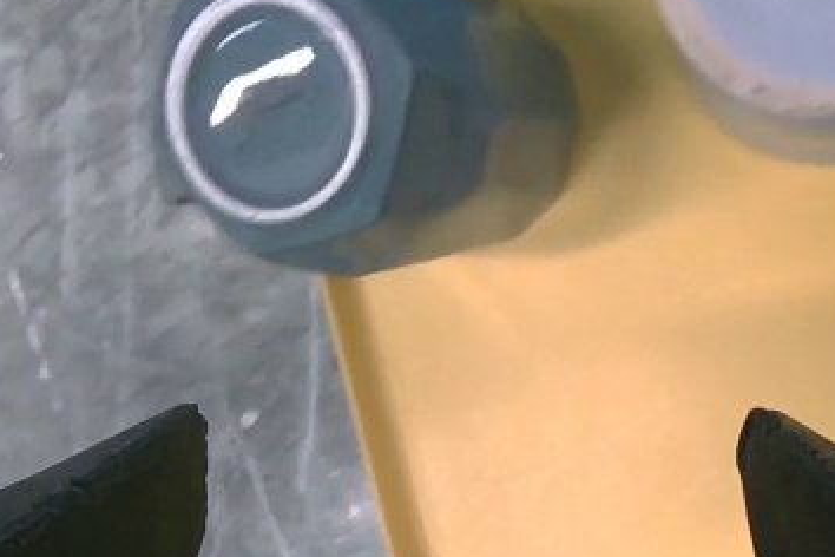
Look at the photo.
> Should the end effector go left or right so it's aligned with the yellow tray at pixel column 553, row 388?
right
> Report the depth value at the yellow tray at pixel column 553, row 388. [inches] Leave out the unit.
11.8
